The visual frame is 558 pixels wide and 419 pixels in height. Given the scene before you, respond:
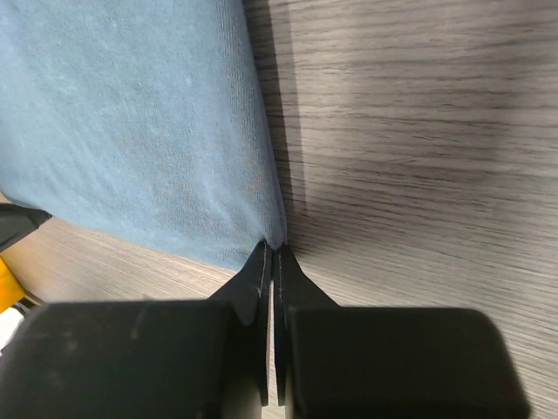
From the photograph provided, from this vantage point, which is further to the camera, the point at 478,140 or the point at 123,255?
the point at 123,255

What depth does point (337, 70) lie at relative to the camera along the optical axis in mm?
99

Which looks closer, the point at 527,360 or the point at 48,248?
the point at 527,360

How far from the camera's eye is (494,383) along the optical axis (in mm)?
30

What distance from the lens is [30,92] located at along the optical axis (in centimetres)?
17.5

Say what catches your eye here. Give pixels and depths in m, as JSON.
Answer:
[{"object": "blue-grey t-shirt", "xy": [157, 131], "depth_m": 0.143}]

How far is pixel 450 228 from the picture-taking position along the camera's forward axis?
0.345ft

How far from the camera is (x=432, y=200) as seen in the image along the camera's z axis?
4.09 inches

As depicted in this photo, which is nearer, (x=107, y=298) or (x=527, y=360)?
(x=527, y=360)

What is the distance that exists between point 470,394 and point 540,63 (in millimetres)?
78

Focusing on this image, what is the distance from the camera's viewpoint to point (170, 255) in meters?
0.210

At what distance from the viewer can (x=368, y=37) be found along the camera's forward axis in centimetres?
9.0

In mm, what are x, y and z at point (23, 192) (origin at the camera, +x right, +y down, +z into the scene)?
(-186, -12, 244)

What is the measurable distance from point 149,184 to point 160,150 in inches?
0.89

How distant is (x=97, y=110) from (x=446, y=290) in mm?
164

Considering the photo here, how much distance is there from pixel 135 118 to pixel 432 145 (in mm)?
118

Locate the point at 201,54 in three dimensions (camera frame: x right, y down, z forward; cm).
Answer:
(-2.6, -5.1, 11.2)

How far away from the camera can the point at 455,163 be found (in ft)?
0.311
